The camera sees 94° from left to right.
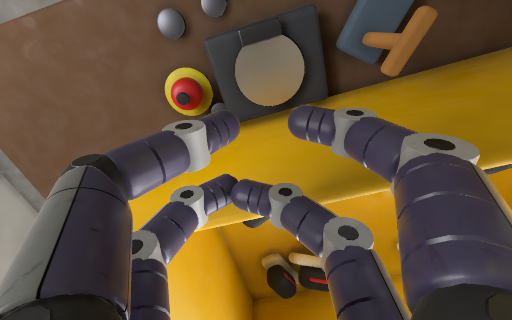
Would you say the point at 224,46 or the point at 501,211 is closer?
the point at 501,211

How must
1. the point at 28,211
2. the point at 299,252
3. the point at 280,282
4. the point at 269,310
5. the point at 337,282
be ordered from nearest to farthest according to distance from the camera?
1. the point at 337,282
2. the point at 280,282
3. the point at 299,252
4. the point at 269,310
5. the point at 28,211

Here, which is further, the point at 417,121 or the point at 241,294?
the point at 241,294

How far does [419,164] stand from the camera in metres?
0.096

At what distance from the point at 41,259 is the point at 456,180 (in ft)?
0.409

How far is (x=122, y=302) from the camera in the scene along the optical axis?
6.3 cm

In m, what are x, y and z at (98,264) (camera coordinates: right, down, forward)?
(-0.042, 0.028, 0.064)

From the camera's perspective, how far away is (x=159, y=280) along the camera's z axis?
0.127 meters

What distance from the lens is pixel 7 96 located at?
53.7 cm

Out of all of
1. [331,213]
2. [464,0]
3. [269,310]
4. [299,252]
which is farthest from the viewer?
[269,310]

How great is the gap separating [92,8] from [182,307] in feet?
1.919

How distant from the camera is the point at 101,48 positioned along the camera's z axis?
49.0 cm

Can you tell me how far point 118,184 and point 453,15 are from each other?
634 millimetres

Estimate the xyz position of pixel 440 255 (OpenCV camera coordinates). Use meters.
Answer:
(0.046, 0.024, 0.060)

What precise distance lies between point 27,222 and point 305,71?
214.5 cm

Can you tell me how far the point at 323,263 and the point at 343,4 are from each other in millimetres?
485

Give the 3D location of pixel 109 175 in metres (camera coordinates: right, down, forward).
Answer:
(-0.067, 0.007, 0.109)

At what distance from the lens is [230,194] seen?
199 millimetres

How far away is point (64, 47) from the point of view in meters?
0.489

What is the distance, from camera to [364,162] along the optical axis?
13.6 centimetres

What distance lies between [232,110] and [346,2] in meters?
0.298

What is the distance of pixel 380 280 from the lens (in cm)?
11.5

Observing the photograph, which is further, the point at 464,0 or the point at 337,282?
the point at 464,0
